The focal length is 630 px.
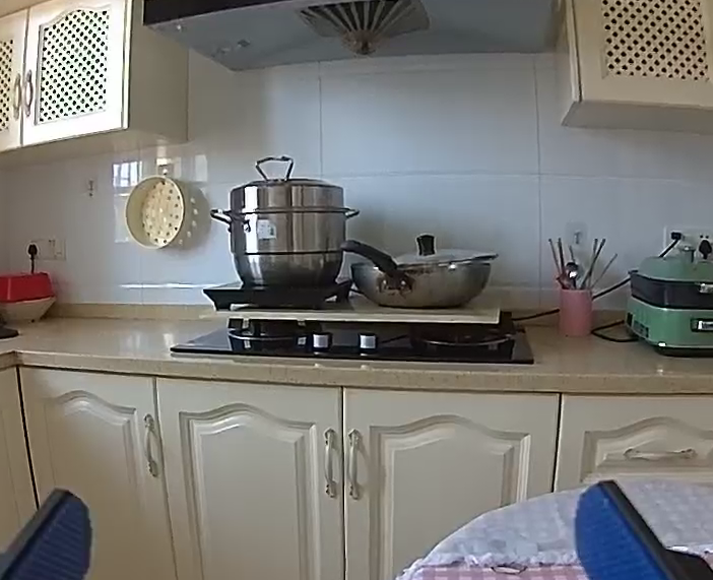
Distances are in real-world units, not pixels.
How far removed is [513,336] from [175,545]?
908 millimetres

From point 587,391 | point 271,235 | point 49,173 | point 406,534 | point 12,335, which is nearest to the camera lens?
point 587,391

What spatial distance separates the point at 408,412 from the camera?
114.0 cm

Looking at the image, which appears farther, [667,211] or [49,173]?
[49,173]

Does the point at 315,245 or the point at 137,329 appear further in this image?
the point at 137,329

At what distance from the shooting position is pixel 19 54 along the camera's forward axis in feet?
5.195

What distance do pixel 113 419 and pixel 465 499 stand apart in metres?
0.776

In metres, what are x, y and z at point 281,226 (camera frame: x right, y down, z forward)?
(-0.168, -0.145, 1.405)

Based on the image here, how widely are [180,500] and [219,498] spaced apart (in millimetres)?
101

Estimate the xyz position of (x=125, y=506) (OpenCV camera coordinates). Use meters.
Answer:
(-0.533, 0.498, 1.317)

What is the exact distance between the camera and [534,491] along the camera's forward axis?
1.099 metres

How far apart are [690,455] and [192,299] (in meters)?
1.425

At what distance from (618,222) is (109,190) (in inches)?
60.34

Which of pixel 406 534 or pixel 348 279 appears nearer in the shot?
pixel 406 534

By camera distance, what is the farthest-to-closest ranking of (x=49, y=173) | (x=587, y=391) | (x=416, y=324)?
(x=49, y=173) → (x=416, y=324) → (x=587, y=391)

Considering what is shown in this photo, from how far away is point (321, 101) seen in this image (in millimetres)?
1714

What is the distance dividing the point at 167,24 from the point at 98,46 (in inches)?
14.53

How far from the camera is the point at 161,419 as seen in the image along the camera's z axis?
1.266m

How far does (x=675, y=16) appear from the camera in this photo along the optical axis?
1.181 m

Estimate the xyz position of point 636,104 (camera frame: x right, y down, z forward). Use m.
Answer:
(0.615, -0.412, 1.237)

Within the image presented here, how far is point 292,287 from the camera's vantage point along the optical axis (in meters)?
1.428

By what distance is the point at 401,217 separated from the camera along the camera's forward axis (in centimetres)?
168.1

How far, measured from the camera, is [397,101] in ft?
5.460
